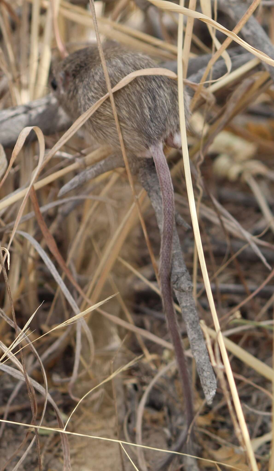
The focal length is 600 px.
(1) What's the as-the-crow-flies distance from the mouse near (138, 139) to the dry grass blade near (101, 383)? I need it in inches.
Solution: Roughly 3.5 in.
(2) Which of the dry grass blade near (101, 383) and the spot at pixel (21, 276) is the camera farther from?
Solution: My answer is the spot at pixel (21, 276).
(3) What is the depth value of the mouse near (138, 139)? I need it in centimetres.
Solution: Close to 22.3 cm.
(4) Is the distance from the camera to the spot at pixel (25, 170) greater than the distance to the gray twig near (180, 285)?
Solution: Yes
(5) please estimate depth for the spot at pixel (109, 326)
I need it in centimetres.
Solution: Roughly 29.6 cm from the viewpoint.
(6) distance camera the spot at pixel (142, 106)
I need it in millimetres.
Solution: Close to 221 mm.
